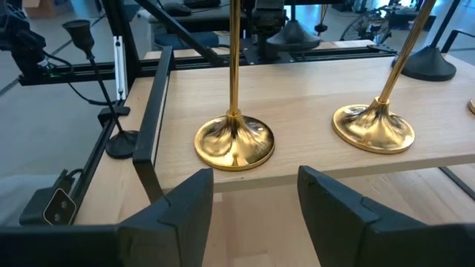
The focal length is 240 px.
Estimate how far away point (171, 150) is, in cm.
20.3
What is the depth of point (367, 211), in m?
0.065
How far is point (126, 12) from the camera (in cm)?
53.6
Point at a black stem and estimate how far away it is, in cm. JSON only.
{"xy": [91, 59], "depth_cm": 31.6}
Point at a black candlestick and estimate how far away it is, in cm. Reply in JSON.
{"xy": [121, 144], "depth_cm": 42.6}
